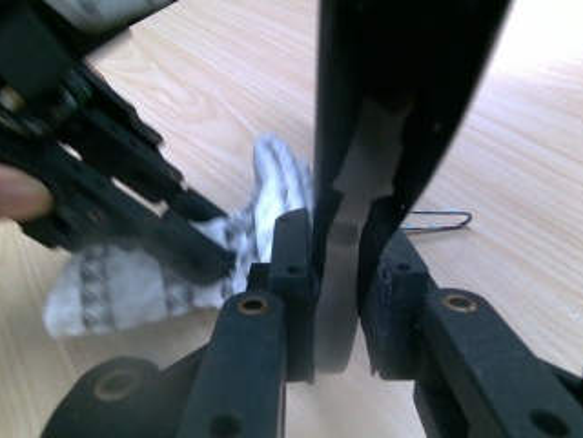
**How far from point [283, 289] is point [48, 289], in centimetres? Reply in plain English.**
A string stretched from point [48, 289] to point [283, 289] would measure 22.8 centimetres.

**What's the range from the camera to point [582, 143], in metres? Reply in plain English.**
The estimated depth of point [582, 143] from the camera is 0.232 metres.

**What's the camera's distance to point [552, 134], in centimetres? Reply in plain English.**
The estimated depth of point [552, 134] from the camera is 24.1 centimetres.

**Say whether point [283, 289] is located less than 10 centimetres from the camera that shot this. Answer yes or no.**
yes

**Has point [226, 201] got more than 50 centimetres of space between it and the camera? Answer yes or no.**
no

